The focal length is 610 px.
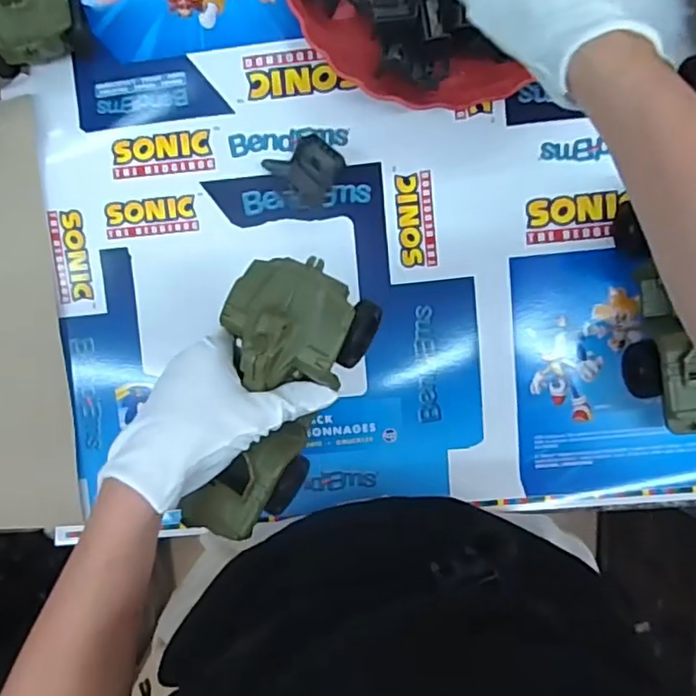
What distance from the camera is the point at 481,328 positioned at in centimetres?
53.3

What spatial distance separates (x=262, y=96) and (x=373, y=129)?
9.6 cm

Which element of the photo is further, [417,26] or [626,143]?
[417,26]

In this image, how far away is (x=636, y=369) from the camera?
0.525m

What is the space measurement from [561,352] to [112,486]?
0.382m

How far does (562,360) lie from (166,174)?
1.211 ft

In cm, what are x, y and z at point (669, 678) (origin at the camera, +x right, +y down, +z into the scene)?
(50.5, 53.3, 102.3)

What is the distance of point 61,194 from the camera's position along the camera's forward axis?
50.3 centimetres

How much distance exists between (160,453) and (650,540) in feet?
3.183

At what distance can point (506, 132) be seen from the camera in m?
0.528

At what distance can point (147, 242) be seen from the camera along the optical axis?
516 mm

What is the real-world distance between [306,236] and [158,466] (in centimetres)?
26.5

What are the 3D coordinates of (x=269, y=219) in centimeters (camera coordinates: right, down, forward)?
(-7.0, -10.7, 52.0)

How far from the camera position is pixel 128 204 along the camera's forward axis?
0.509m

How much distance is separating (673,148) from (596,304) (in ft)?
0.770

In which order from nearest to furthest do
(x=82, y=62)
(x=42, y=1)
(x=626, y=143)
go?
(x=626, y=143) → (x=42, y=1) → (x=82, y=62)

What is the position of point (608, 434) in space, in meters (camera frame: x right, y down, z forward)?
(0.215, 0.076, 0.546)

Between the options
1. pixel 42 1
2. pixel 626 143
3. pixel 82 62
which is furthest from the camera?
pixel 82 62

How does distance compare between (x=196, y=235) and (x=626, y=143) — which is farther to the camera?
(x=196, y=235)

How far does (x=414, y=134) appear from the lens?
1.724ft

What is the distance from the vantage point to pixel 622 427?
0.544 m

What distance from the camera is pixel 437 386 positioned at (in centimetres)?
53.1

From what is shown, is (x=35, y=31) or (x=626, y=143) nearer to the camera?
(x=626, y=143)
